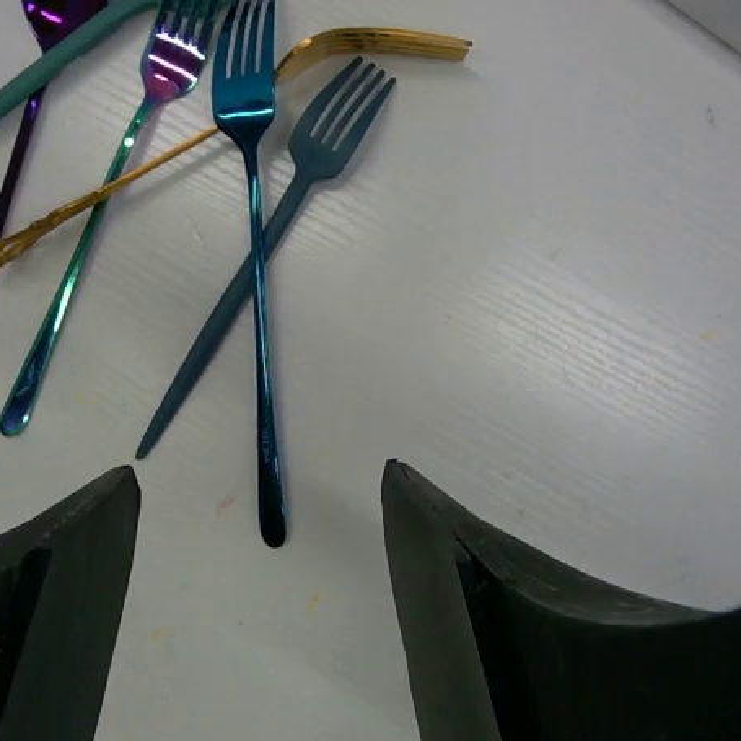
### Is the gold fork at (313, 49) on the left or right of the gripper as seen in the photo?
Right.

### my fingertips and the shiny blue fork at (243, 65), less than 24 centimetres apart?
Yes.

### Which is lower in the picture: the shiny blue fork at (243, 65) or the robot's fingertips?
The robot's fingertips.

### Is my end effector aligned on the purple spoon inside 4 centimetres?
No.

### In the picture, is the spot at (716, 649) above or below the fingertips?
Below.

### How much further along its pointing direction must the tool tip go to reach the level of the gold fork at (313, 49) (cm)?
About 16.8 centimetres.

